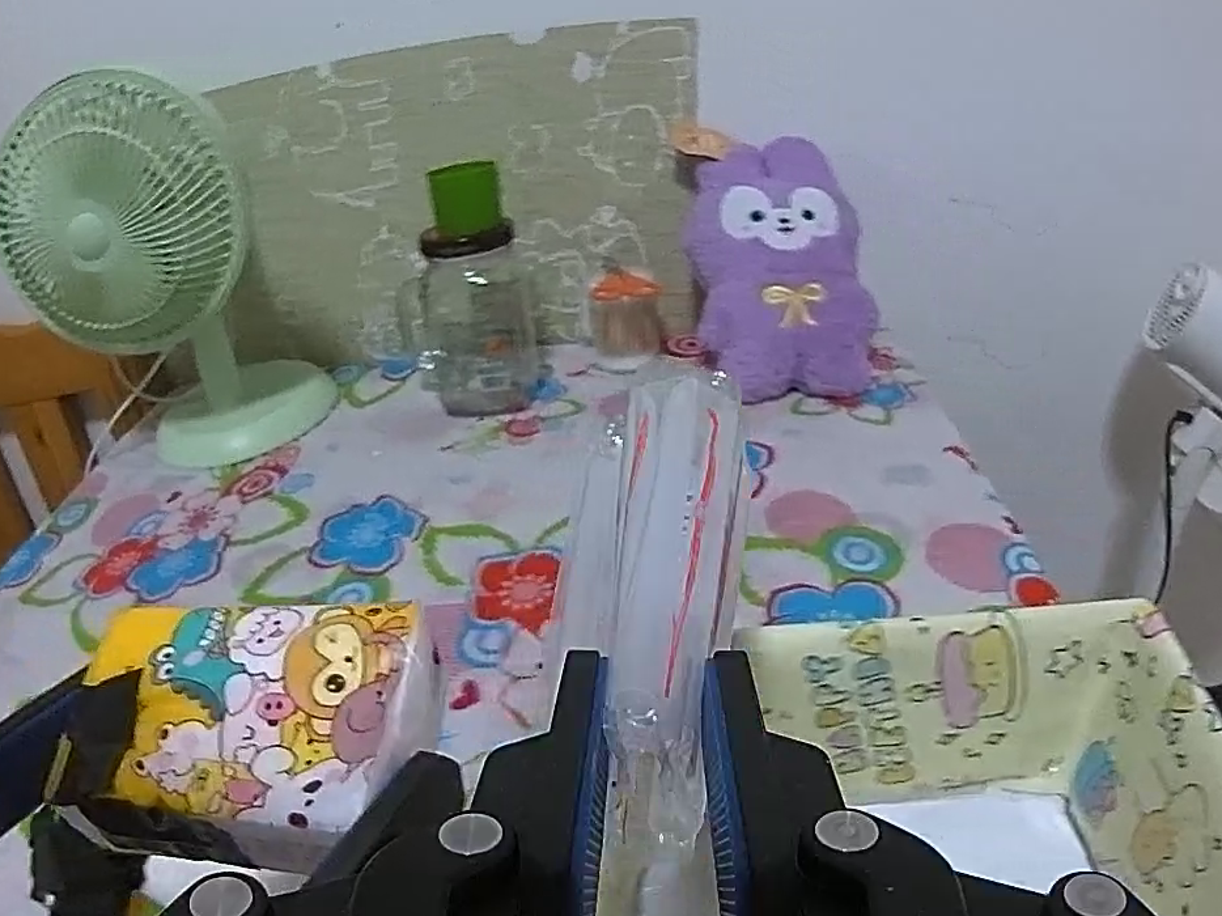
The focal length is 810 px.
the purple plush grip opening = 11.8 cm
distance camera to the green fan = 42.3 cm
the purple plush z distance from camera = 58.0 cm
